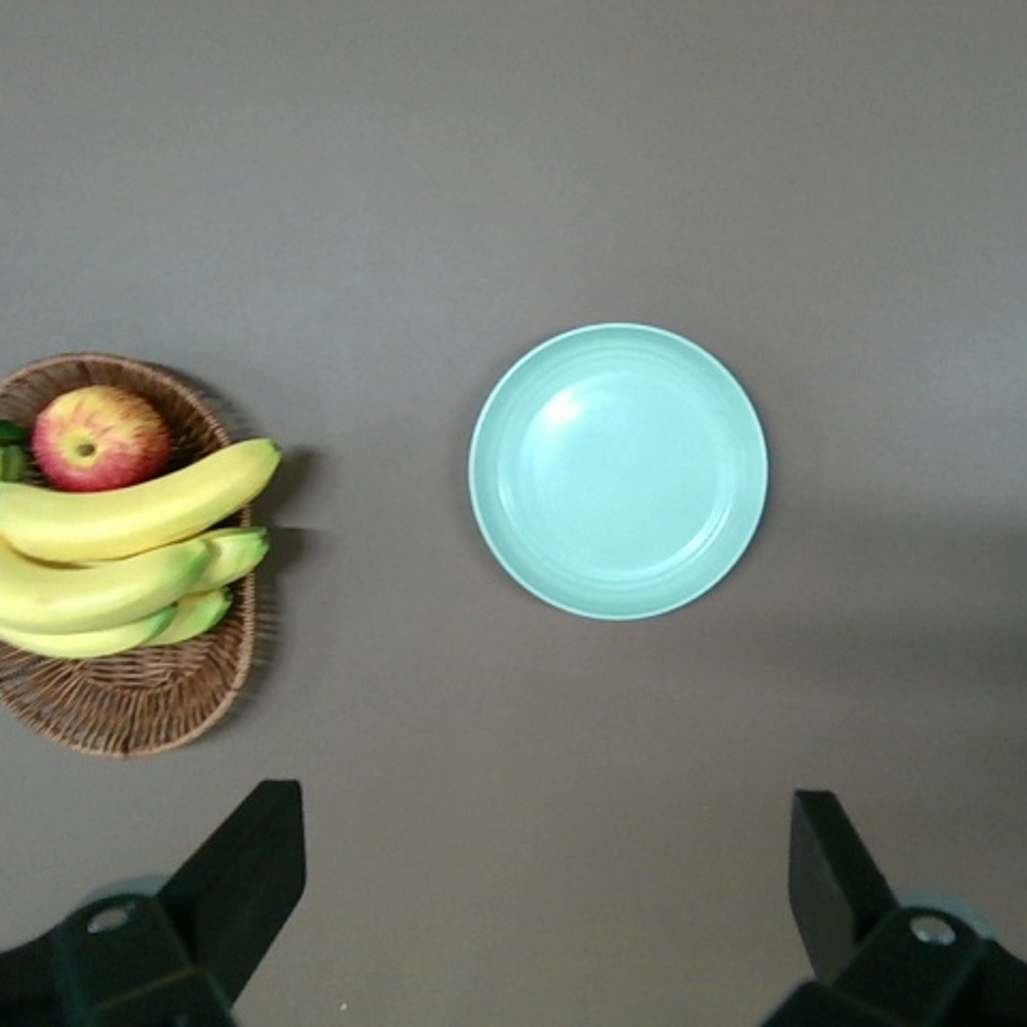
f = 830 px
Can the hand, opened 10 inches, get around the plate?
Answer:
Yep
How far back from the lens is the plate?
Answer:
Approximately 22.6 inches
